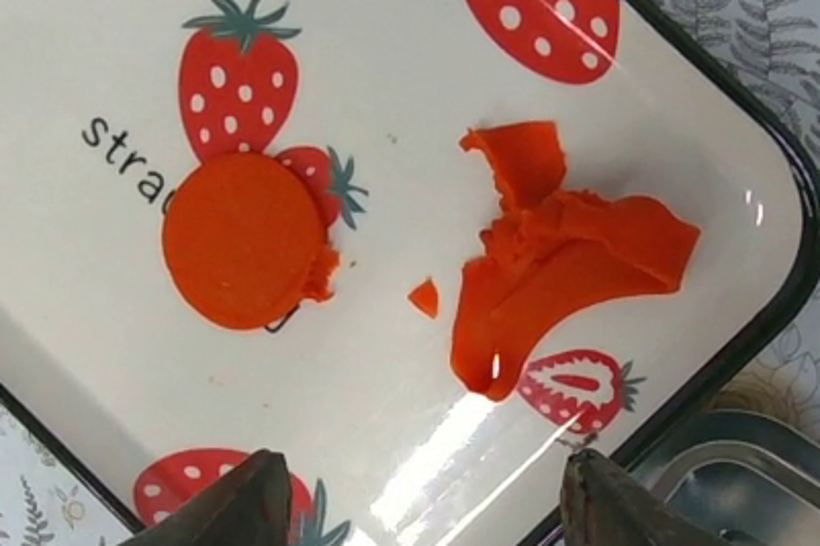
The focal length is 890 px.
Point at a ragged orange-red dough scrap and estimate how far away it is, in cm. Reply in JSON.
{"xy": [581, 250], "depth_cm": 29.5}
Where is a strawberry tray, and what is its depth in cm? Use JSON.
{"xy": [15, 66], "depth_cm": 33.7}
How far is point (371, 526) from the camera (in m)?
0.337
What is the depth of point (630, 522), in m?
0.105
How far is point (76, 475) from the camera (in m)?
0.345
